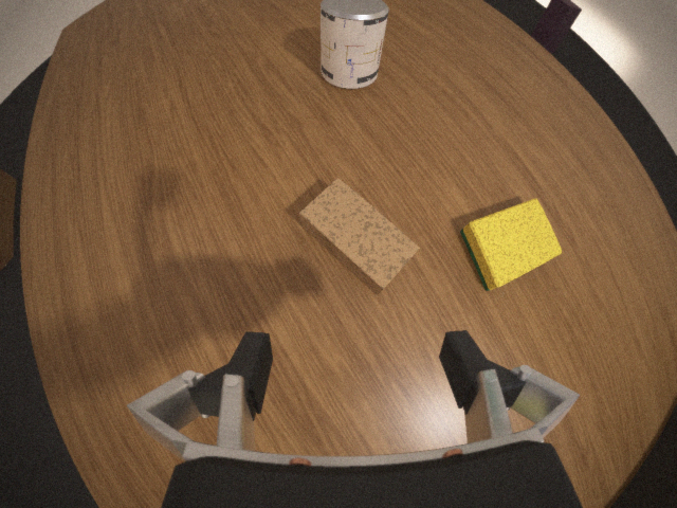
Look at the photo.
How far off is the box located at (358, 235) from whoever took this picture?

24.0 centimeters or so.

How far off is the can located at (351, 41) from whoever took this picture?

25.6 centimeters or so.

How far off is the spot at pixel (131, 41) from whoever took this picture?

38.1 centimeters or so.

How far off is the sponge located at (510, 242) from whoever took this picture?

25.3 centimeters or so.

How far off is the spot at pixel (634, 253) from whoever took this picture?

28.5 centimeters or so.

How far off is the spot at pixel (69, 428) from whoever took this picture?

20.0 centimeters or so.

